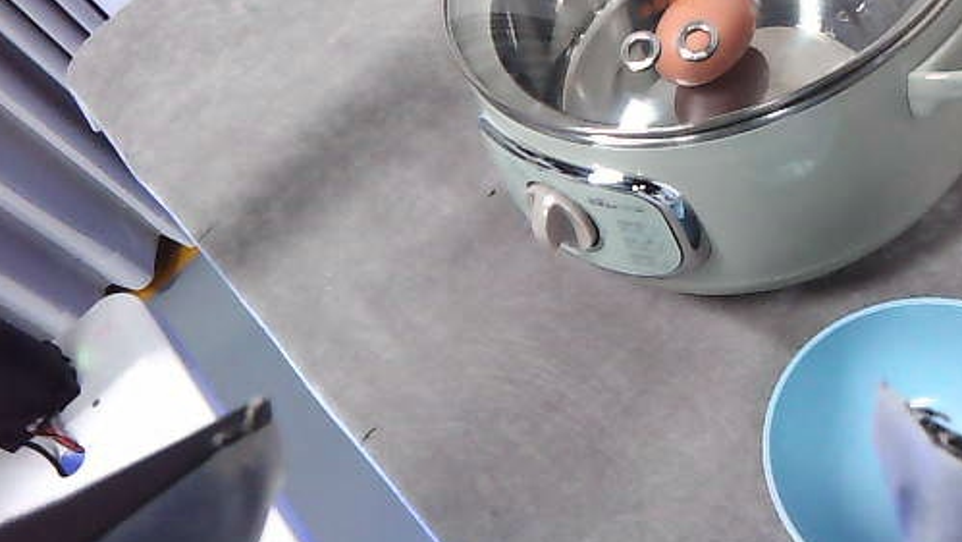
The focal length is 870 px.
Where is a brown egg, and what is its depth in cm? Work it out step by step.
Pixel: (718, 6)
Edge pixels: (673, 1), (734, 62)
Apparent size = sqrt((734 - 673)^2 + (62 - 1)^2) = 86 px
True size ≈ 4.2 cm
Depth = focal length * true size / apparent size = 870 * 4.2 / 86 = 42.5 cm
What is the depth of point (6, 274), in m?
1.457
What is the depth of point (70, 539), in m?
0.086
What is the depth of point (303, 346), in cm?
50.6
